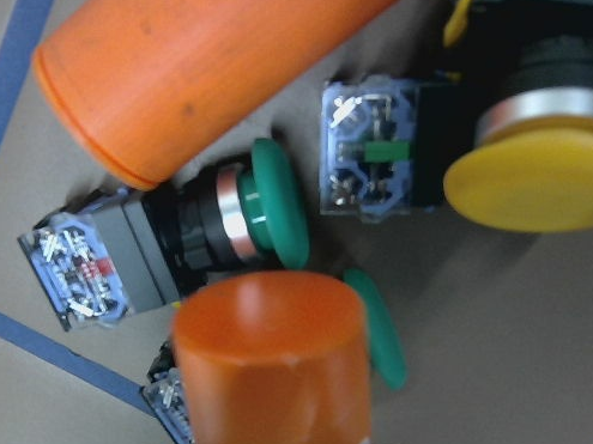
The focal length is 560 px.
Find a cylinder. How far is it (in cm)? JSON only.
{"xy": [270, 344], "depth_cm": 11.6}
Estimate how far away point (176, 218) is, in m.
0.15
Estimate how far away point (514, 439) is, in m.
0.20
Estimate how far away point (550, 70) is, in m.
0.11
